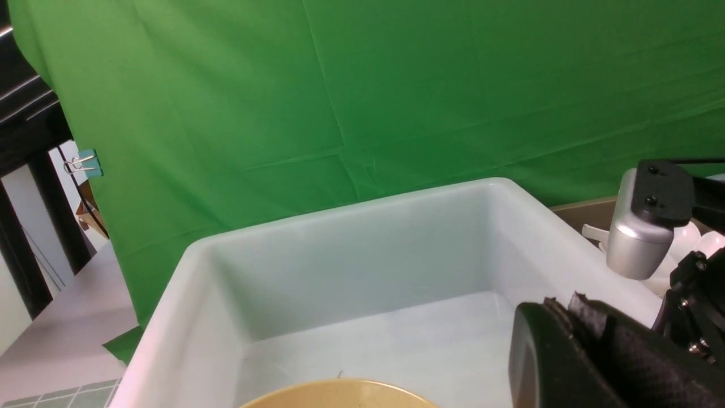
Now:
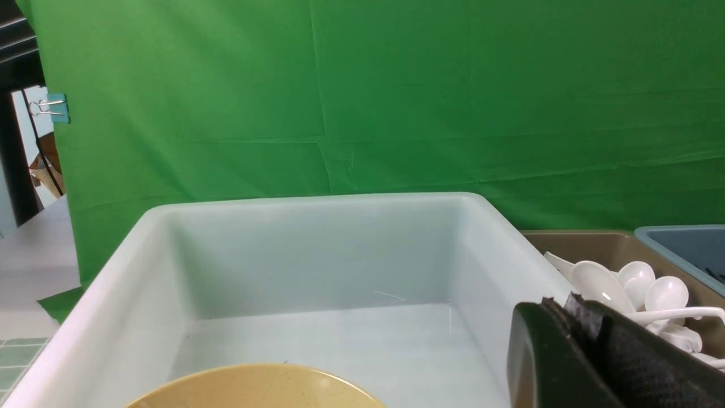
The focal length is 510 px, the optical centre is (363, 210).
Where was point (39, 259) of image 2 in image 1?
[98, 304]
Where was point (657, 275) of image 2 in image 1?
[702, 232]
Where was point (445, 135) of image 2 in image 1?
[462, 125]
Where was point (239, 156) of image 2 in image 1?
[265, 179]
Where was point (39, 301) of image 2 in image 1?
[104, 345]
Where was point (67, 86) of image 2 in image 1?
[95, 142]
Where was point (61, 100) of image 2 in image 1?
[91, 155]
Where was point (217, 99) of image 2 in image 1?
[236, 129]
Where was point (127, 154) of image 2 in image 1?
[161, 196]
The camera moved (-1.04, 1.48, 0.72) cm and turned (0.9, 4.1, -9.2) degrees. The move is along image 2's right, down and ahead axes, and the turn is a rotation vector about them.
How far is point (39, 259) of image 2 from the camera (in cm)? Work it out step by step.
In image 1: (98, 304)
Lens distortion: small
With the camera's turn undone = (98, 304) rotated by (-0.9, -4.1, 9.2) degrees = (36, 268)
Shift in y = 268 - 259 = 9 px, too small to triangulate
Depth by eye ~ 81.5 cm
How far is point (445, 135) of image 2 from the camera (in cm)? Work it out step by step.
In image 1: (462, 125)
Lens distortion: small
With the camera's turn undone = (462, 125) rotated by (-0.9, -4.1, 9.2) degrees = (436, 148)
Shift in y = 148 - 135 = 13 px
Pixels from centre = 148 - 210 = -62 px
Depth = (focal length * move down - pixels from centre * move ahead) / shift = (510 * 1.48 - (-62) * 0.72) / 13 = (754.8 - (-44.64)) / 13 = 799.44 / 13 = 61.5 cm
